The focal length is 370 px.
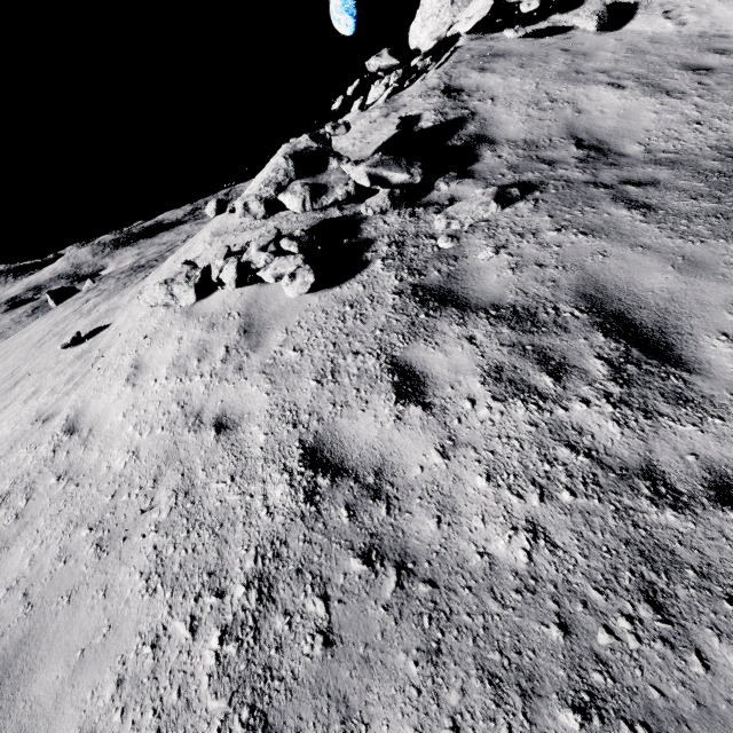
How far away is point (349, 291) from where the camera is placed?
4672 millimetres

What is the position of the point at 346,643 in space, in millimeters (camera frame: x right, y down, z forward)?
(-120, 1660, 2199)

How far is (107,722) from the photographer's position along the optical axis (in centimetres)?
229

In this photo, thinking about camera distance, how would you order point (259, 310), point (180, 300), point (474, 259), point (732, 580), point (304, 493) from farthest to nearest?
point (180, 300) > point (259, 310) > point (474, 259) > point (304, 493) > point (732, 580)

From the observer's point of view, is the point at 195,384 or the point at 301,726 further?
the point at 195,384

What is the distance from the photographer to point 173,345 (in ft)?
17.4

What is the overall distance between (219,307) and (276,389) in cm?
228

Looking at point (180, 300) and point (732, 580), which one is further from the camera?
point (180, 300)

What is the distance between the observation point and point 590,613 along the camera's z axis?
2029 millimetres

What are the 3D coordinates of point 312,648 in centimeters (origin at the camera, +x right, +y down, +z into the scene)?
(-33, 172, 223)

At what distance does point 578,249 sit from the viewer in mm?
3932

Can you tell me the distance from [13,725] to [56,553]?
1332 mm

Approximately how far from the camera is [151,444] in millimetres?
4137

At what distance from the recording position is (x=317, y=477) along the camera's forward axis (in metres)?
3.10

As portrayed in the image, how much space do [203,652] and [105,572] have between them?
1.38 m

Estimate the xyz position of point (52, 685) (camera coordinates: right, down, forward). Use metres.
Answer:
(-2.21, 2.25, 2.58)

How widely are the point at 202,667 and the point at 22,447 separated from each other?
514 cm

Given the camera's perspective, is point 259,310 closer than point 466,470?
No

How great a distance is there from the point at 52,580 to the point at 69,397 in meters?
3.89

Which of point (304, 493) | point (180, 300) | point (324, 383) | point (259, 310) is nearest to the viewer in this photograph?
point (304, 493)

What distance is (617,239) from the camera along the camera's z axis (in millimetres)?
3881

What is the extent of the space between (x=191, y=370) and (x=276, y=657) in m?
3.48

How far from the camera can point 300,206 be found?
568cm
